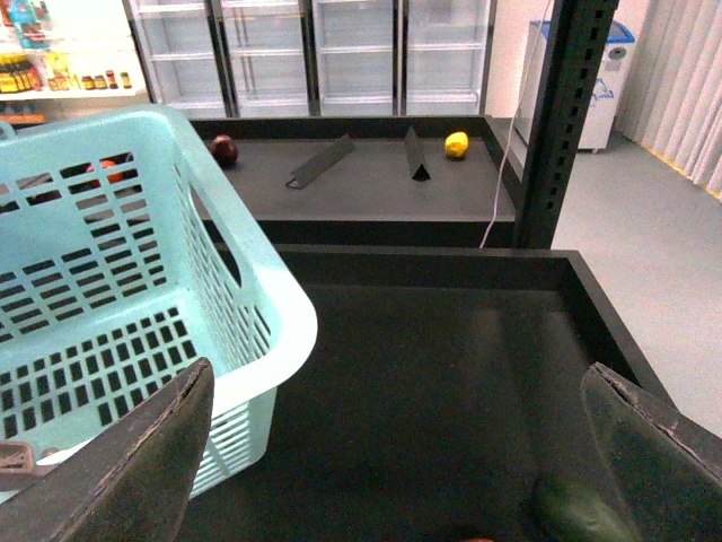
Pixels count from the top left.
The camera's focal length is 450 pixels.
> distance from camera to pixel x=564, y=190?
70.8 centimetres
> How far is pixel x=527, y=486 from me, looking through this camera?
48.5 centimetres
> Find the depth of pixel x=422, y=168.
120.4 centimetres
> How much distance lies between pixel x=422, y=168 and pixel x=457, y=158, point to point?
16.2 centimetres
> Pixel x=299, y=339: more than 10 centimetres from the lens or not? True or false?
true
> Which is further into the scene, pixel x=24, y=377 or pixel x=457, y=158?
pixel x=457, y=158
